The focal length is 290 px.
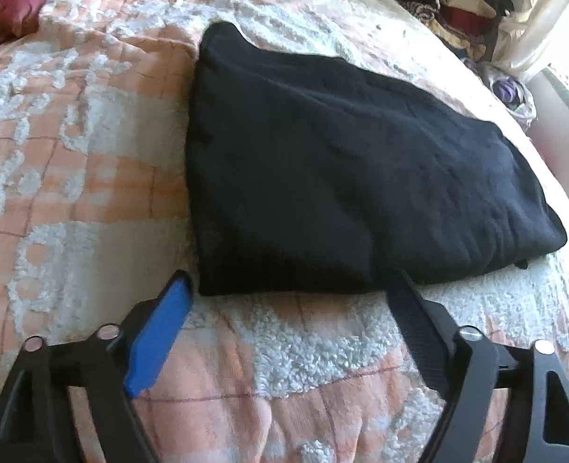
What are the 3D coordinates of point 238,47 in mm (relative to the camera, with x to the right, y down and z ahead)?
(-39, -152, 204)

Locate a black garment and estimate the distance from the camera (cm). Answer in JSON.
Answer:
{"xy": [349, 164], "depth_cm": 17.5}

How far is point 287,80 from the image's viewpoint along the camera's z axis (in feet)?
0.737

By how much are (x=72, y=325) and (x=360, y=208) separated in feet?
0.524

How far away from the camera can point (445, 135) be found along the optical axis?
261mm

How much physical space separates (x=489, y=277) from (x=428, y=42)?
764 mm

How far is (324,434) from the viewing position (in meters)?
0.111

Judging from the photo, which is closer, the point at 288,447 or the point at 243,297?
the point at 288,447

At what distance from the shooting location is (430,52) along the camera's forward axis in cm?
55.7

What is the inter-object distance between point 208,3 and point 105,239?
1.316ft

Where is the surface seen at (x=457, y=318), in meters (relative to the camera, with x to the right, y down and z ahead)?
(0.116, 0.062, 0.164)

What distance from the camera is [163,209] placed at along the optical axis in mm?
150

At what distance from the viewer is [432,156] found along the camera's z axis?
0.722ft

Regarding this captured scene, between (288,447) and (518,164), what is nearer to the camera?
(288,447)

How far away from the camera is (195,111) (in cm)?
15.0

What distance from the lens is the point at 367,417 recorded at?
0.392 feet

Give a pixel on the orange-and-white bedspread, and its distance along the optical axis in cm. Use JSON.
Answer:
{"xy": [54, 192], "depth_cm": 13.0}

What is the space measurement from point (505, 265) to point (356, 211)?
0.555 feet

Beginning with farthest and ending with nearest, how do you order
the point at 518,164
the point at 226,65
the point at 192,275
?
the point at 518,164, the point at 226,65, the point at 192,275
